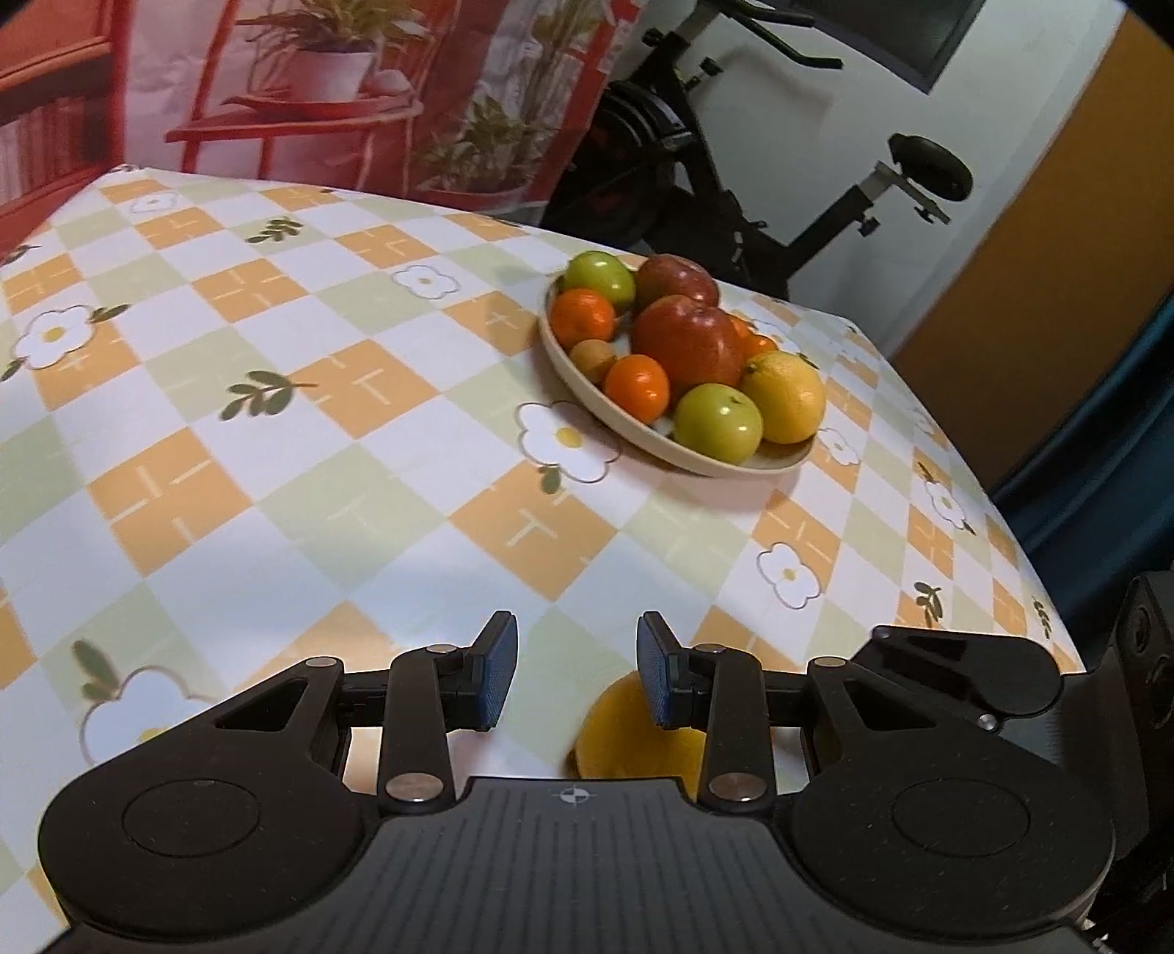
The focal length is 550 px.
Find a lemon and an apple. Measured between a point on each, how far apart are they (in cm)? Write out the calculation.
Lemon: at (780, 382), depth ≈ 30.0 cm
Apple: at (715, 422), depth ≈ 27.0 cm
Gap in the image plane ≈ 5.6 cm
Depth gap = 30.0 - 27.0 = 3.0 cm
Straight-line distance = sqrt(gap in the image plane^2 + depth gap^2) = sqrt(5.6^2 + 3.0^2) = 6.4 cm
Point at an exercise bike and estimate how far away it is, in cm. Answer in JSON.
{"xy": [617, 194], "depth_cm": 124.2}
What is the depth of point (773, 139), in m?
1.189
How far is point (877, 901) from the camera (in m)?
0.037
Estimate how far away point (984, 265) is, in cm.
65.4
